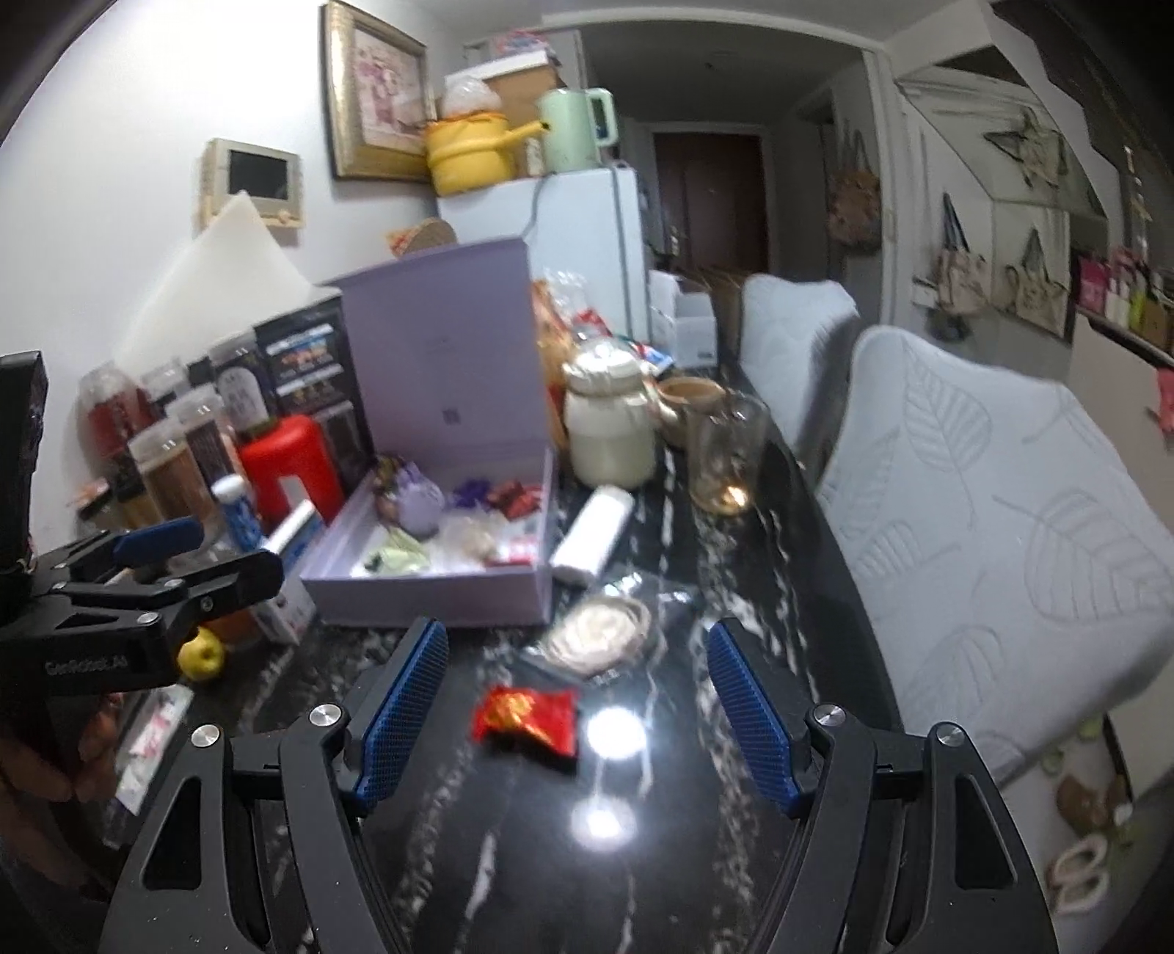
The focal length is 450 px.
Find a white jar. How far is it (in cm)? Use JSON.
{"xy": [610, 434], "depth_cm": 46.3}
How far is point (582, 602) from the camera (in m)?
0.371
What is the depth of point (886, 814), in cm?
17.9
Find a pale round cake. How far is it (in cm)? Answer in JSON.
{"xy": [602, 628], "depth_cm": 32.5}
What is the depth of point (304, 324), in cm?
45.0
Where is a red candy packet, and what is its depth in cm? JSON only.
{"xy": [527, 716], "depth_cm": 25.5}
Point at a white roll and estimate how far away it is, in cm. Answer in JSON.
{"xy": [595, 533], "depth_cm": 42.5}
